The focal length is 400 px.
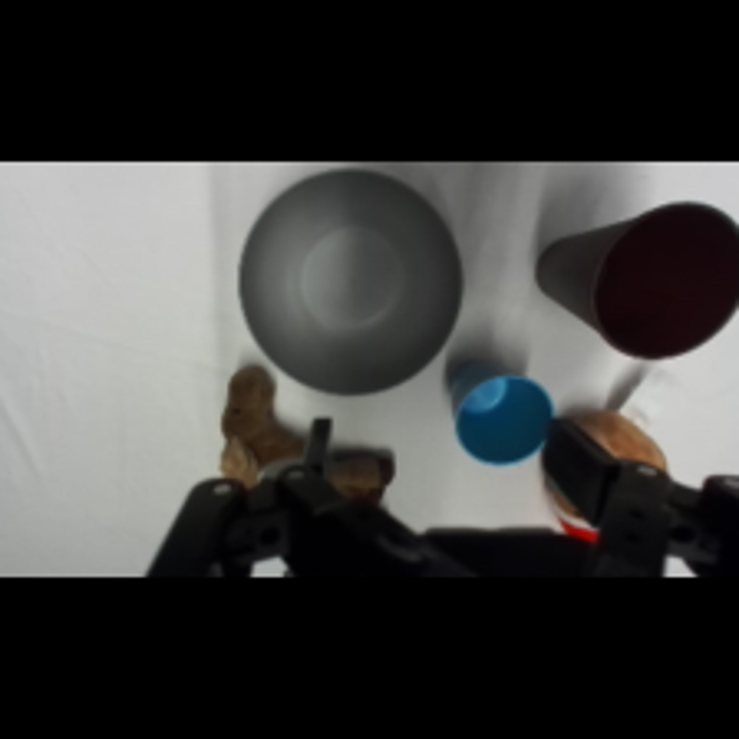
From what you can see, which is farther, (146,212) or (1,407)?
(1,407)

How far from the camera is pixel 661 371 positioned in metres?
0.363

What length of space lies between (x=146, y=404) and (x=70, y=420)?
0.085 m

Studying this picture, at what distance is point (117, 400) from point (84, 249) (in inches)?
5.83

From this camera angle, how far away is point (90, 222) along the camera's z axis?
356 mm

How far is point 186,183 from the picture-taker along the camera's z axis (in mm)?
345

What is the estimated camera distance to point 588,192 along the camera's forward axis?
0.342 metres

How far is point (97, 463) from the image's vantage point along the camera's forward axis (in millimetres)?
429

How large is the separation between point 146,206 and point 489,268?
0.310m

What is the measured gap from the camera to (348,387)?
34.5 centimetres

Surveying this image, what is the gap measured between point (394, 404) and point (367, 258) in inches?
5.65

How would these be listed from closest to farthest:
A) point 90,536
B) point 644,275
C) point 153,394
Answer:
point 644,275 < point 153,394 < point 90,536

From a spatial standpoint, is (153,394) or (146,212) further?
(153,394)

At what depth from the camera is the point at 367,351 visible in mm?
373

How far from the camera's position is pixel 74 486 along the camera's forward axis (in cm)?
43.8

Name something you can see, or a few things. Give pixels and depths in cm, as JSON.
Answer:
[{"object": "small blue cup", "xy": [503, 417], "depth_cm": 37.9}, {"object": "brown toy animal", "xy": [265, 433], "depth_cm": 37.6}, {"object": "grey bowl", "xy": [351, 282], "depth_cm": 36.4}, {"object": "brown cup", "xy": [651, 282], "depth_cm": 30.2}]

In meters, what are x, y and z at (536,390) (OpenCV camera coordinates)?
(0.135, 0.013, 0.326)

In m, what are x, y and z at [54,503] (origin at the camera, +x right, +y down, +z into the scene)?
(-0.353, 0.144, 0.445)
